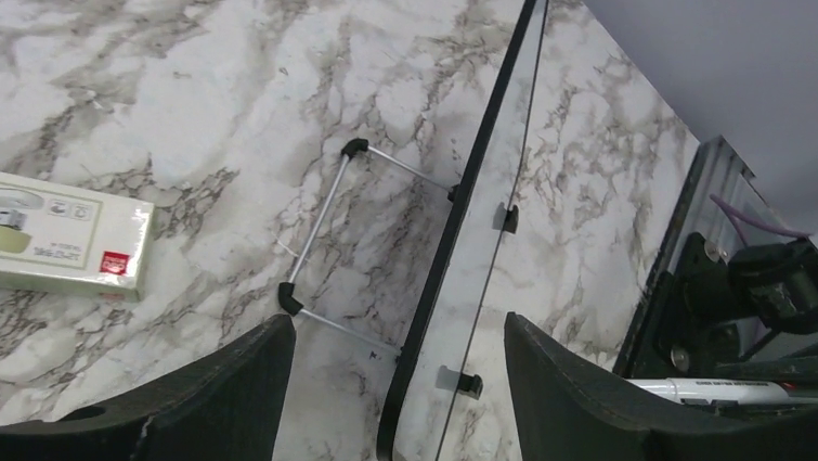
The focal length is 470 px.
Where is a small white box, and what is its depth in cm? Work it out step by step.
Position in the image: (44, 233)
Edges: (41, 290), (60, 185)
Apparent span = sqrt((60 - 41)**2 + (290 - 185)**2) = 107 px
True span ~ 5.9 cm
Depth = focal length * true span / apparent span = 470 * 5.9 / 107 = 25.9 cm
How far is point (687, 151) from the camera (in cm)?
67.3
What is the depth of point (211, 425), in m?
0.087
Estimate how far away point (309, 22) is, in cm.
41.5
